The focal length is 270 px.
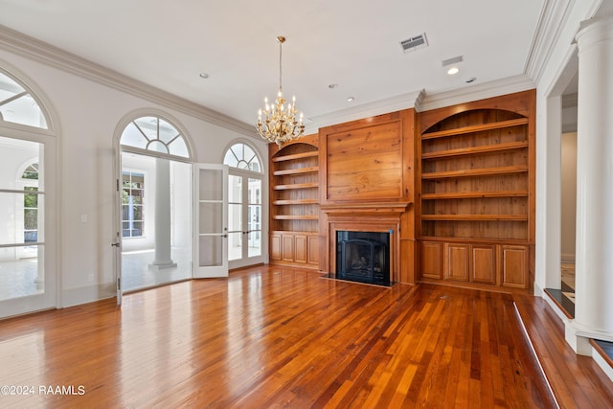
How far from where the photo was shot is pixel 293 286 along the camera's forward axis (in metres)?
4.77

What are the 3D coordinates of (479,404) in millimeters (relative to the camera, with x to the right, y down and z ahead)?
(1164, 1348, 1816)

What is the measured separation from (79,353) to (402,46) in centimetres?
482

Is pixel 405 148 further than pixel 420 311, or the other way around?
pixel 405 148

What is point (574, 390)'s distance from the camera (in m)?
1.85

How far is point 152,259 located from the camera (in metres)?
7.76

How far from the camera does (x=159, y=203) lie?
6023 mm

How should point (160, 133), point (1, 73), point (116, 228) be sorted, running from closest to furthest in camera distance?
point (1, 73) < point (116, 228) < point (160, 133)

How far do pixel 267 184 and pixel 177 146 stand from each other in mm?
2458

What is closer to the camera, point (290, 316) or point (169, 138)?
point (290, 316)

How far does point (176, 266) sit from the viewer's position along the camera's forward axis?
6.43 m

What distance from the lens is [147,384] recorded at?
2035 millimetres

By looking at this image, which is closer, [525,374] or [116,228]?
[525,374]

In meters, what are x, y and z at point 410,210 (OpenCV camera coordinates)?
(1.89, 0.10, 4.90)

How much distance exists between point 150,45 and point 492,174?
5.52m

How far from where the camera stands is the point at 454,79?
170 inches

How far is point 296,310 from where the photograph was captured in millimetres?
3588

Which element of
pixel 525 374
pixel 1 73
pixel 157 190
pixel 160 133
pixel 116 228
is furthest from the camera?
pixel 157 190

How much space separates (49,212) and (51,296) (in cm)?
111

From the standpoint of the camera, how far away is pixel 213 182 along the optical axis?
18.5 feet

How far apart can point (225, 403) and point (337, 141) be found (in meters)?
4.97

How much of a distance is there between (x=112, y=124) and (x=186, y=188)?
3.05 m

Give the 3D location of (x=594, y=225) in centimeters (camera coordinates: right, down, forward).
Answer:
(234, 17, 220)
